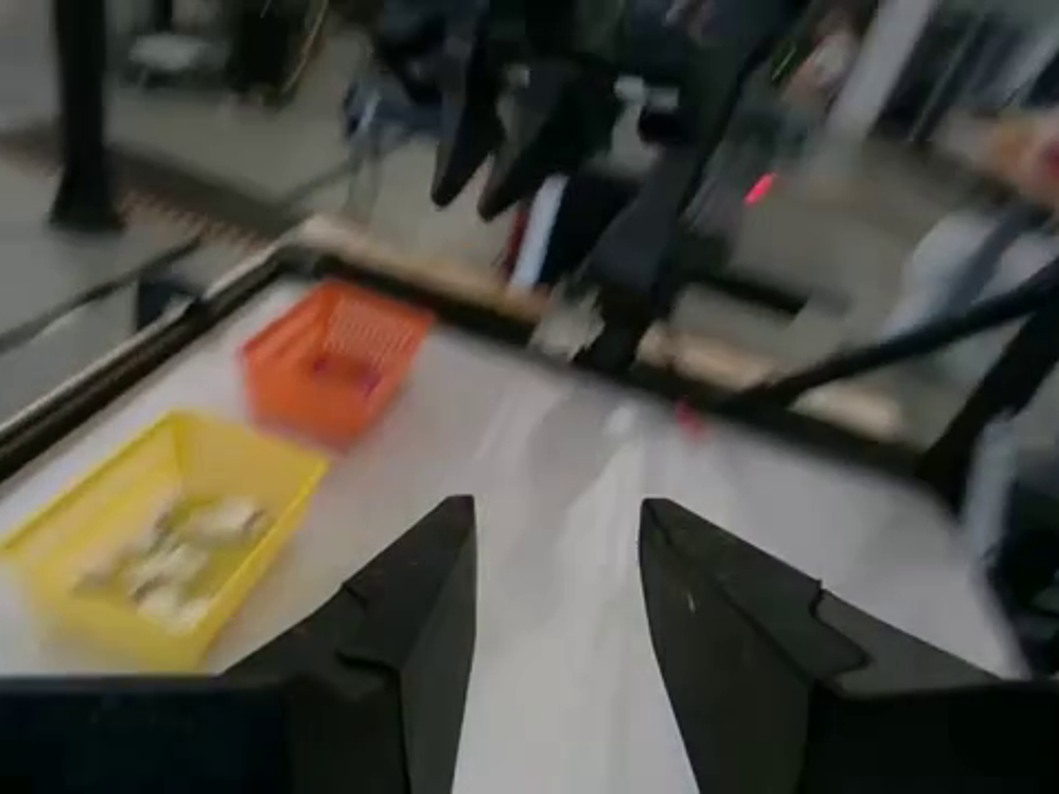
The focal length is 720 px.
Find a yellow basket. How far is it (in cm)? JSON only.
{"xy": [197, 453], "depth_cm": 47.2}
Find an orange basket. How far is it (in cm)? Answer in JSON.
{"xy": [329, 356], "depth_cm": 65.6}
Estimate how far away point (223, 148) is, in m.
3.48
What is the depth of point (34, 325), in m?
2.00
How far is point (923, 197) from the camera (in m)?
4.09
